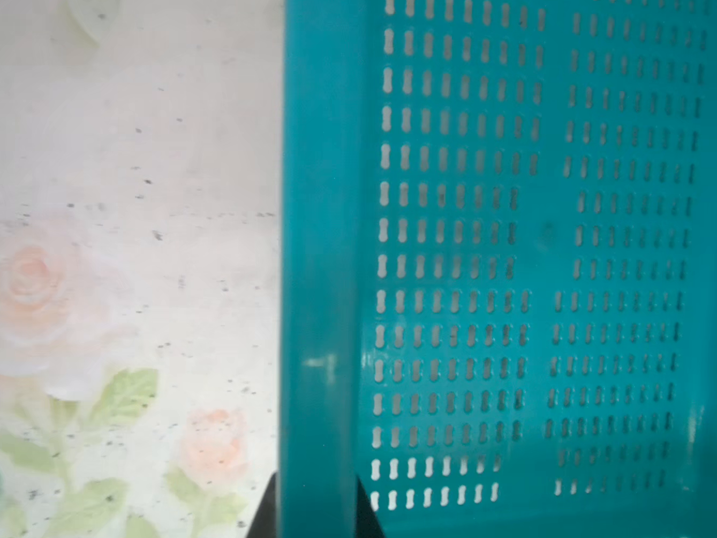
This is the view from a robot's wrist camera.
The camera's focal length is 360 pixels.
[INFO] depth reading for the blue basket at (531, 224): 0.184 metres.
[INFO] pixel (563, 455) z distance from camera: 0.194 metres.
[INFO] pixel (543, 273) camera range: 0.186 metres.
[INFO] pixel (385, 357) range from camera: 0.164 metres.
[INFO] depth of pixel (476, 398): 0.178 metres.
